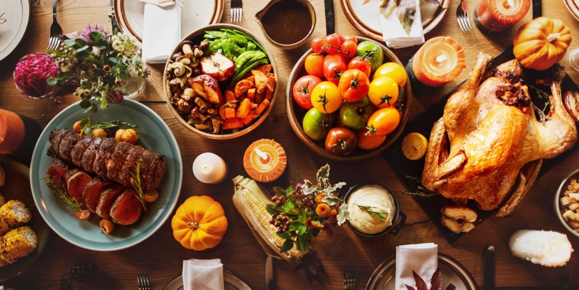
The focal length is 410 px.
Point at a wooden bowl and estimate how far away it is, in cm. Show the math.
Location: (320, 146)
Edges: (286, 112), (409, 110)
Size in the image = sqrt((409 - 286)^2 + (112 - 110)^2) = 123 px
True size ≈ 23.7 cm
Distance = focal length * true size / size in the image = 410 * 23.7 / 123 = 79.0 cm
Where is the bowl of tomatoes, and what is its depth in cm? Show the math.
Location: (348, 96)
Edges: (322, 36), (372, 154)
Size in the image = sqrt((372 - 322)^2 + (154 - 36)^2) = 128 px
True size ≈ 23.7 cm
Distance = focal length * true size / size in the image = 410 * 23.7 / 128 = 75.9 cm
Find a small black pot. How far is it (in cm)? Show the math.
Location: (394, 218)
Edges: (351, 186), (399, 229)
Size in the image = sqrt((399 - 351)^2 + (229 - 186)^2) = 64 px
True size ≈ 13.0 cm
Distance = focal length * true size / size in the image = 410 * 13.0 / 64 = 83.3 cm
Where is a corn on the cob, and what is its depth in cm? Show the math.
Location: (259, 216)
Edges: (235, 177), (289, 261)
Size in the image = sqrt((289 - 235)^2 + (261 - 177)^2) = 100 px
True size ≈ 19.4 cm
Distance = focal length * true size / size in the image = 410 * 19.4 / 100 = 79.5 cm
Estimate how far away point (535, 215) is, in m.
0.84
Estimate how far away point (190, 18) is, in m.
0.86
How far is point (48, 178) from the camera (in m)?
0.80
